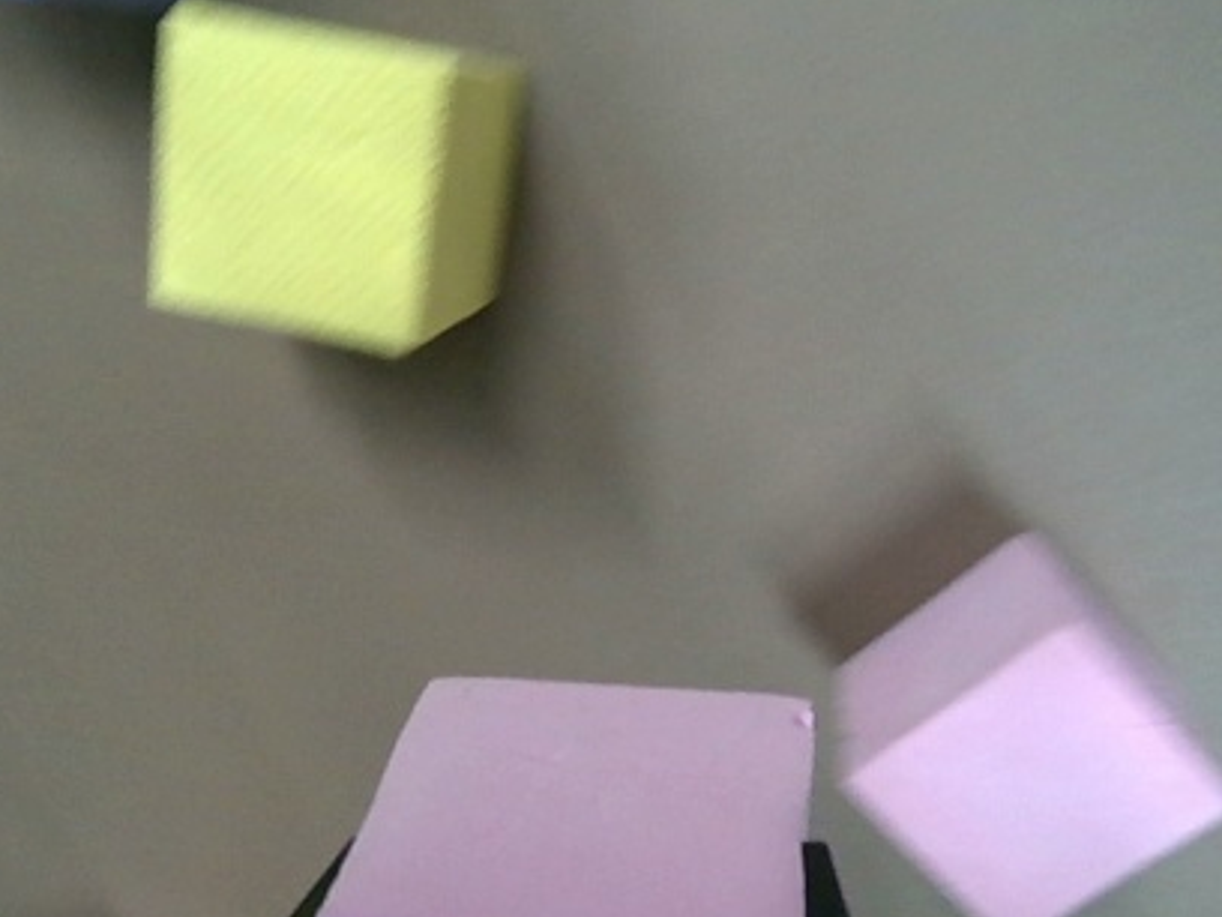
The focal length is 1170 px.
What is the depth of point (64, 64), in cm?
30.0
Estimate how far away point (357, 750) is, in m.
0.352
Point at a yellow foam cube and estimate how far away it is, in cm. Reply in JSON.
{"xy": [333, 163], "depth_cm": 23.5}
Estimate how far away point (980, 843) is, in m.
0.263
